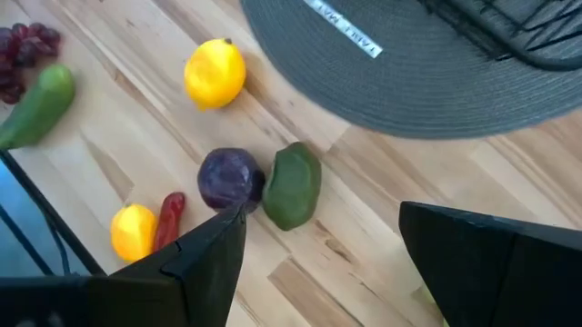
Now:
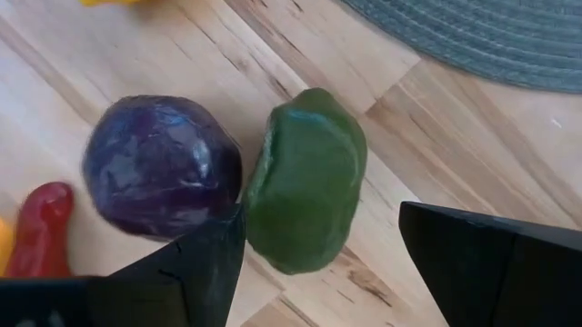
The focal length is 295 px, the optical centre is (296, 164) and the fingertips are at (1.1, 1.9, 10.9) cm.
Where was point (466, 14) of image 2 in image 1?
[368, 103]
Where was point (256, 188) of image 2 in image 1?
[267, 186]
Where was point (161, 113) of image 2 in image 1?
[229, 155]
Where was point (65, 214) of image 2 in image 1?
[181, 207]
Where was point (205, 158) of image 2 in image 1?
[246, 173]
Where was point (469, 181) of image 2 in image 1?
[381, 185]
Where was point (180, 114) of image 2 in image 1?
[237, 155]
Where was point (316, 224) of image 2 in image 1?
[294, 201]
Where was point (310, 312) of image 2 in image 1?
[306, 266]
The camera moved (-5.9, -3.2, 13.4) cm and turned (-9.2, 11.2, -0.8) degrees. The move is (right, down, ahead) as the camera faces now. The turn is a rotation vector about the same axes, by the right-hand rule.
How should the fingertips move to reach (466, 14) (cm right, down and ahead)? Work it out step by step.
Match in image 1: (368, 103)
Lens distortion: small
Corrected for the turn = (368, 103) rotated by (9.2, -11.2, 0.8) degrees = (312, 55)
Shift in x = 312 - 466 = -154 px
Pixels from centre = 312 - 296 = 16 px
Depth = (focal length * move right - pixels from centre * move ahead) / shift = (295 * (-5.9) - 16 * 13.4) / (-154) = (-1740.5 - 214.4) / (-154) = -1954.9 / (-154) = 12.7 cm
Right of the camera = (x - centre x) * depth / focal length = (466 - 296) * 12.7 / 295 = 7.3 cm
Down from the camera = (y - centre y) * depth / focal length = (14 - 164) * 12.7 / 295 = -6.5 cm
From the fingertips = (right, down, depth) - fingertips = (7.3, -6.5, 12.7) - (1.1, 1.9, 10.9) = (6.2, -8.4, 1.8) cm
Between the fingers? no
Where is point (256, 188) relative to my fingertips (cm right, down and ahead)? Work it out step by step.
Match in image 1: (267, 186)
Lens distortion: small
Corrected for the turn = (267, 186) rotated by (9.2, -11.2, 0.8) degrees = (207, 137)
Shift in y = 137 - 188 = -51 px
Pixels from centre = 137 - 164 = -27 px
Depth = (focal length * move down - pixels from centre * move ahead) / shift = (295 * (-3.2) - (-27) * 13.4) / (-51) = (-944 - (-361.8)) / (-51) = -582.2 / (-51) = 11.4 cm
Right of the camera = (x - centre x) * depth / focal length = (256 - 296) * 11.4 / 295 = -1.5 cm
Down from the camera = (y - centre y) * depth / focal length = (188 - 164) * 11.4 / 295 = 0.9 cm
From the fingertips = (right, down, depth) - fingertips = (-1.5, 0.9, 11.4) - (1.1, 1.9, 10.9) = (-2.6, -1.0, 0.5) cm
Between the fingers? maybe
